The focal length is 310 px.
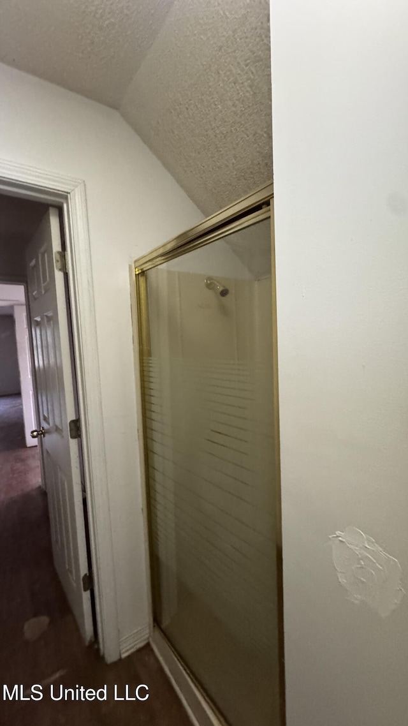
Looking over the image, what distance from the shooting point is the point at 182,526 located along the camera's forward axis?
1294mm

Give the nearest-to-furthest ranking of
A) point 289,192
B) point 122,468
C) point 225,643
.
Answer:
point 289,192 < point 225,643 < point 122,468

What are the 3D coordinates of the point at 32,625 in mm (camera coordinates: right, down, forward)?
(-902, 1378, 1622)

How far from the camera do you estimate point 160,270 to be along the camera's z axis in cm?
130

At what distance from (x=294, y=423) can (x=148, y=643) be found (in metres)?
1.59

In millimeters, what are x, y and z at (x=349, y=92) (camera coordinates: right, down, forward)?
(226, -422, 481)

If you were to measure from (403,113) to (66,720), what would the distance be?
2.05 m

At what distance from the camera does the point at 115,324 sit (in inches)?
53.6

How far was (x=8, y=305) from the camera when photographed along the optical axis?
6230mm

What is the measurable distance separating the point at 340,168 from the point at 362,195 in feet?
0.22

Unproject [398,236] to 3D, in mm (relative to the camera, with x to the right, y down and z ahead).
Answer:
(276, -180, 439)

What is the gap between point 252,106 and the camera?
97cm

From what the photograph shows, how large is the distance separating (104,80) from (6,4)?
0.34m

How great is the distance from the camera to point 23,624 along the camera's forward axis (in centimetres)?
163

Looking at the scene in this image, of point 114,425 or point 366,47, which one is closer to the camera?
point 366,47

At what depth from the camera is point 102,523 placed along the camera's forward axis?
1.36m

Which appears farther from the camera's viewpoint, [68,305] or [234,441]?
[68,305]

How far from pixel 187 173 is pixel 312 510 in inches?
55.6

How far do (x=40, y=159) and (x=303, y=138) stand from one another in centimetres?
106

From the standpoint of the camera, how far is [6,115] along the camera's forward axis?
108cm

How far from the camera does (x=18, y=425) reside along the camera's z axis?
545cm

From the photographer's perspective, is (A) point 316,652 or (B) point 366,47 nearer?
(B) point 366,47

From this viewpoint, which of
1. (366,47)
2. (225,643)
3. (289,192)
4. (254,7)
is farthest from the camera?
(225,643)
